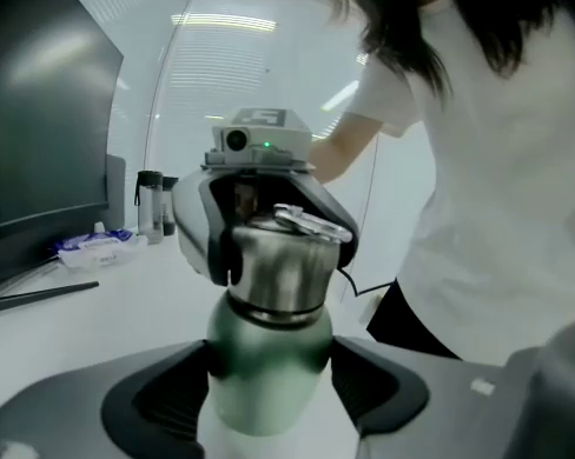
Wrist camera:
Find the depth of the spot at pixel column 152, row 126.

62.0 cm

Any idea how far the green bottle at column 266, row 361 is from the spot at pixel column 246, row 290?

3.8 cm

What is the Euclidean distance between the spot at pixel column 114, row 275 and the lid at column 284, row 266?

33.2 cm

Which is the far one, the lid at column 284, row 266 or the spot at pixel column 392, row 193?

the spot at pixel column 392, row 193

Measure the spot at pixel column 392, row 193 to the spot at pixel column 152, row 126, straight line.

128.9 cm

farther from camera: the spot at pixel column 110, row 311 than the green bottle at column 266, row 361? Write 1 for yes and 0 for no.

1

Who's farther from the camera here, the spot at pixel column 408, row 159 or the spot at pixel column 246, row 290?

the spot at pixel column 408, row 159

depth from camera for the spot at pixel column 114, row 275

21.5 cm

